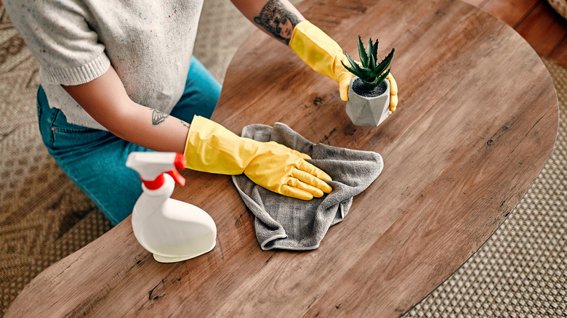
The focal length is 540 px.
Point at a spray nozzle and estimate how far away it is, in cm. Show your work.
Location: (157, 167)
Opposite edges: (126, 164), (183, 168)
Apparent size = √((183 - 126)² + (168 - 164)²) = 57 px
Physical size ≈ 9.4 cm
Depth = focal length × physical size / apparent size = 540 × 9.4 / 57 = 89.1 cm
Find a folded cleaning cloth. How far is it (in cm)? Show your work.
Location: (299, 213)
Opposite edges: (254, 226), (372, 152)
Apparent size = √((372 - 254)² + (226 - 152)²) = 139 px
Physical size ≈ 29.3 cm
Depth = focal length × physical size / apparent size = 540 × 29.3 / 139 = 113.8 cm
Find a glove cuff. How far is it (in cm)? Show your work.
Location: (216, 148)
Opposite edges: (187, 137), (249, 160)
Apparent size = √((249 - 187)² + (160 - 137)²) = 66 px
Physical size ≈ 14.6 cm
Depth = focal length × physical size / apparent size = 540 × 14.6 / 66 = 119.5 cm
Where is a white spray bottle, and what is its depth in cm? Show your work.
Location: (168, 213)
Opposite edges: (143, 152), (187, 258)
Apparent size = √((187 - 143)² + (258 - 152)²) = 115 px
Physical size ≈ 21.1 cm
Depth = focal length × physical size / apparent size = 540 × 21.1 / 115 = 99.1 cm
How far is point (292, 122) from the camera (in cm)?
127.6
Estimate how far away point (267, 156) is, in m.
1.198
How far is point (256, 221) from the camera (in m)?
1.123
